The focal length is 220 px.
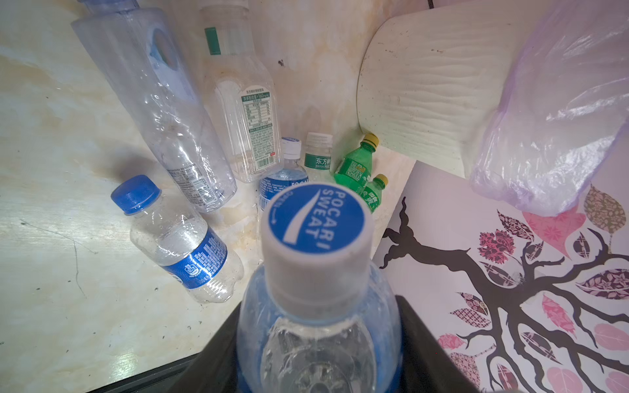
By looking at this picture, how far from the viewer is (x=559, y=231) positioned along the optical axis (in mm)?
540

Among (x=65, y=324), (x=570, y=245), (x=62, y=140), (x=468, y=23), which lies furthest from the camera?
(x=570, y=245)

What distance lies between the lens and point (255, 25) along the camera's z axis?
9.32 inches

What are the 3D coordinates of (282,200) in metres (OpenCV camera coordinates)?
(-0.011, 0.004, 0.066)

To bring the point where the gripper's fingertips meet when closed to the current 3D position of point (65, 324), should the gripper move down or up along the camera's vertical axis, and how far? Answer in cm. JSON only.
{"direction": "down", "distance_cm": 7.3}

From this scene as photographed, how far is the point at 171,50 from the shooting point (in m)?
0.16

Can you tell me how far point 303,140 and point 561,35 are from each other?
0.952 ft

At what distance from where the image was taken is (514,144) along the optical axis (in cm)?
23.6

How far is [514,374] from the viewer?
538 millimetres

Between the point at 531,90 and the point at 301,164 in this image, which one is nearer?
the point at 531,90

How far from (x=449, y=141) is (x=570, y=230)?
1.670 ft

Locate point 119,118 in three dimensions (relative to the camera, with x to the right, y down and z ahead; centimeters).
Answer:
(-17.0, -5.5, 18.7)

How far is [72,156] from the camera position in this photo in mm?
175

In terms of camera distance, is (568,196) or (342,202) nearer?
(342,202)

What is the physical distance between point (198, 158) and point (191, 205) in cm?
5.9

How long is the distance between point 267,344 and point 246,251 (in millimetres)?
295

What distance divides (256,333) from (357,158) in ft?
1.17

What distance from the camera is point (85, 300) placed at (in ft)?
0.70

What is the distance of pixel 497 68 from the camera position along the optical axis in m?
0.24

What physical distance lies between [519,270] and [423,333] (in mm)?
723

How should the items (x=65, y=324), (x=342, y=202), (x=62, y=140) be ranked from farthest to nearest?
1. (x=65, y=324)
2. (x=62, y=140)
3. (x=342, y=202)

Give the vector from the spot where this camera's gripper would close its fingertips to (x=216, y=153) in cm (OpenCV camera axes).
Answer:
(-9.6, -8.1, 11.5)

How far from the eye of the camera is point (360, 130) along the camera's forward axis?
436 millimetres

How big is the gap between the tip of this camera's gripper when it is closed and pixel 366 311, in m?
0.04

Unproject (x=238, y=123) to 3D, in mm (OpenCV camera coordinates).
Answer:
(-74, -55, 204)

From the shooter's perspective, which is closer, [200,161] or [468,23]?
[200,161]

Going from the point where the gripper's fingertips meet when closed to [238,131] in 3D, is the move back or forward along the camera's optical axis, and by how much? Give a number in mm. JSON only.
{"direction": "forward", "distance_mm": 114}
